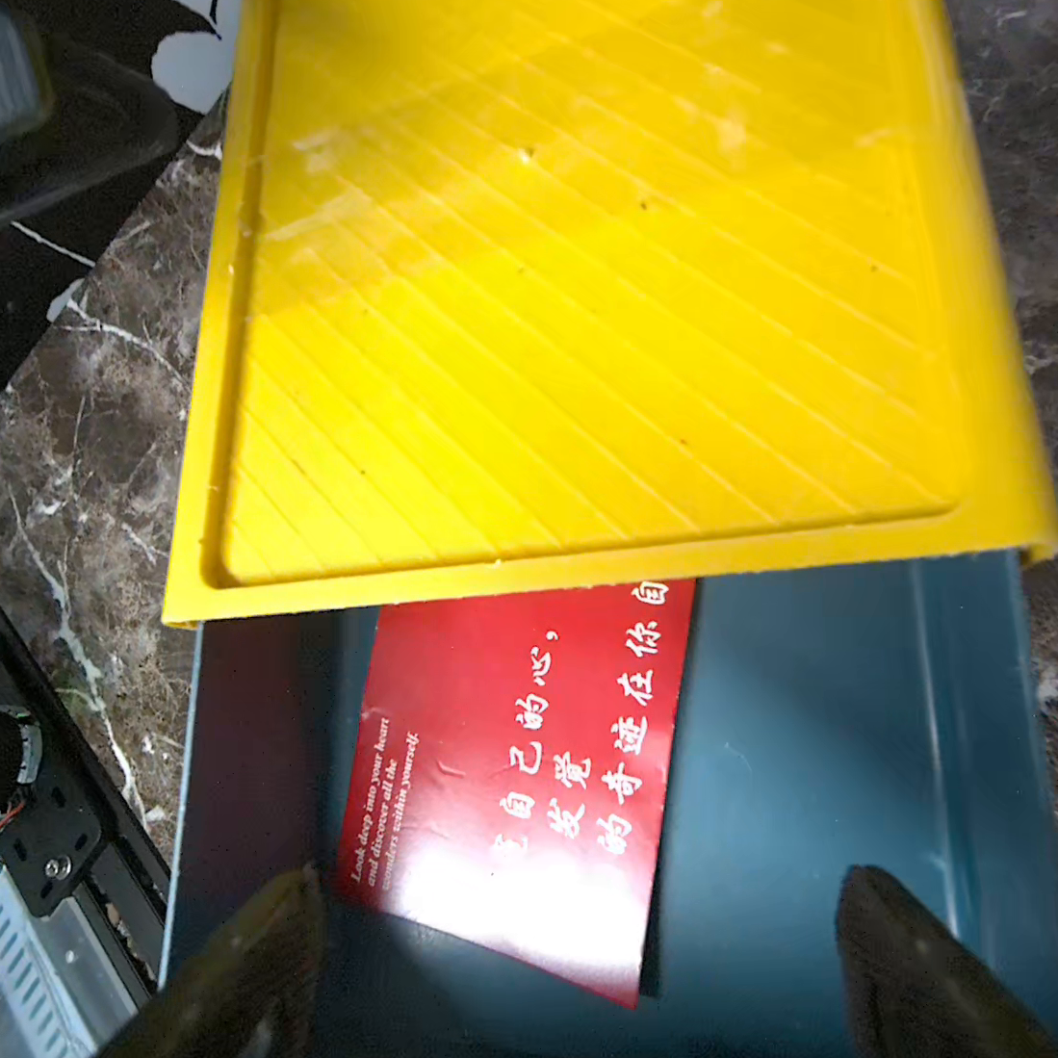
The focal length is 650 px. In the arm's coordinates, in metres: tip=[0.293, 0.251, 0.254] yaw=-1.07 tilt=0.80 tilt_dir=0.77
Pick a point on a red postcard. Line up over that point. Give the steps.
Red postcard: at (522, 695)
Where the gripper would land: (654, 835)
Gap right in the image ≈ -0.039 m
Gap up in the image ≈ 0.035 m
Image right, in the arm's axes = (cos(yaw), sin(yaw)) = (cos(-1.07), sin(-1.07)) = (0.480, -0.877)
Image up, in the arm's axes = (-sin(yaw), cos(yaw)) = (0.877, 0.480)
Move = gap right · image right + gap up · image up = -0.039 · (0.480, -0.877) + 0.035 · (0.877, 0.480) = (0.012, 0.051) m
Target = tip + move = (0.293, 0.251) + (0.012, 0.051) = (0.305, 0.302) m
Length of the move = √(0.012² + 0.051²) = 0.052 m
Lined up to begin with (within 0.02 m)? 0.052 ≥ 0.02, so no
